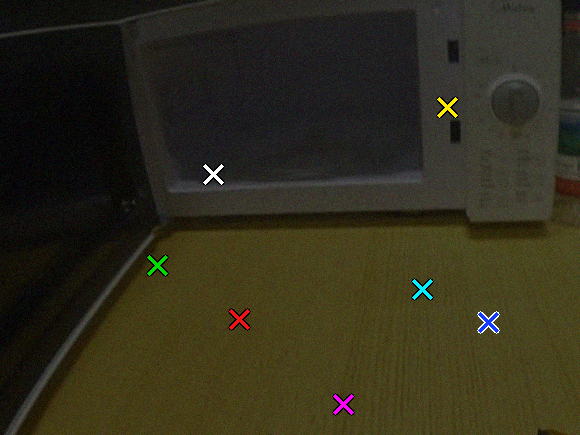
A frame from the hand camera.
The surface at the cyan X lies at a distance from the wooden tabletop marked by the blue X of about 0.06 metres.
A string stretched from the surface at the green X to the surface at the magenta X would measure 0.27 metres.
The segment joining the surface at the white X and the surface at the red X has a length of 0.21 metres.
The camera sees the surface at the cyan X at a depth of 0.34 metres.
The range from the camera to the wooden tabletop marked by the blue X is 0.29 metres.
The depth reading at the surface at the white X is 0.51 metres.
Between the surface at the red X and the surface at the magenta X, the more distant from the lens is the surface at the red X.
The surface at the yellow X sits 0.37 metres from the camera.
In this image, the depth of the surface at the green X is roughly 0.46 metres.
